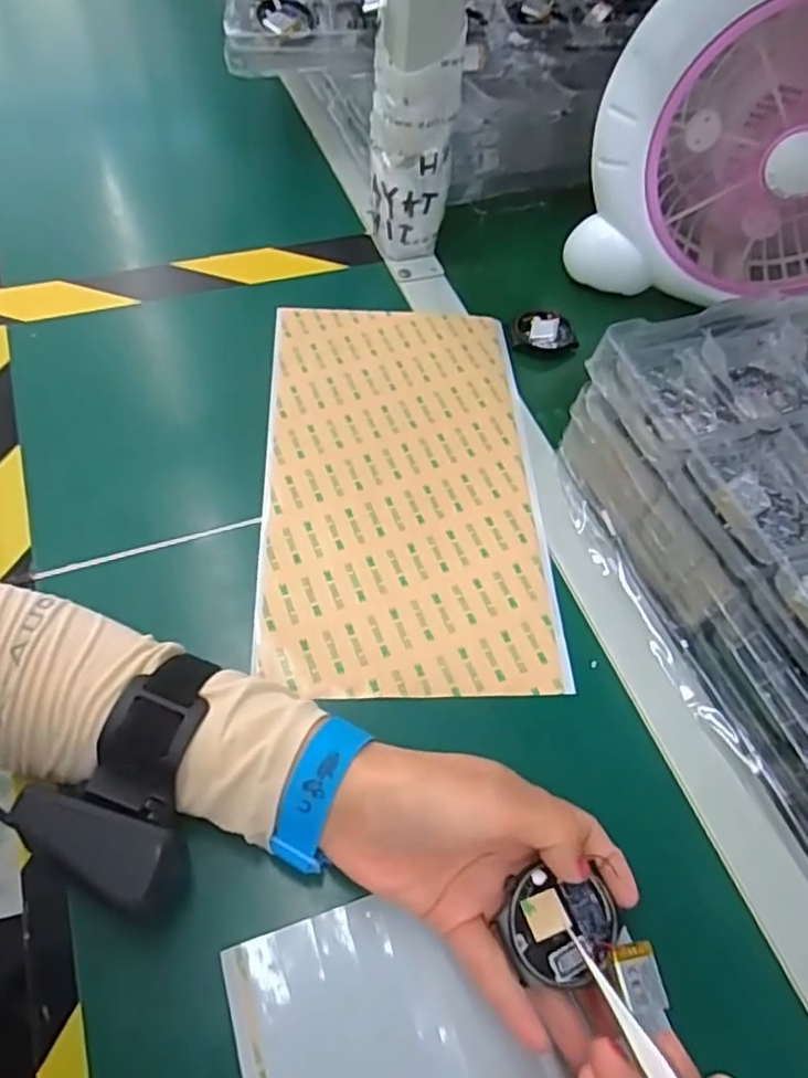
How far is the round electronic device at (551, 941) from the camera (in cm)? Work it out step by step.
Edge pixels: (541, 863), (541, 986)
True size ~ 4.9 cm
Size in pixels = 986 - 863 = 123 px
Focal length ~ 690 px
Distance = focal length * true size / size in pixels = 690 * 4.9 / 123 = 27.5 cm
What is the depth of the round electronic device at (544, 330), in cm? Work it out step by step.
Edge pixels: (509, 334), (575, 334)
True size ~ 5.0 cm
Size in pixels = 575 - 509 = 66 px
Distance = focal length * true size / size in pixels = 690 * 5.0 / 66 = 52.3 cm
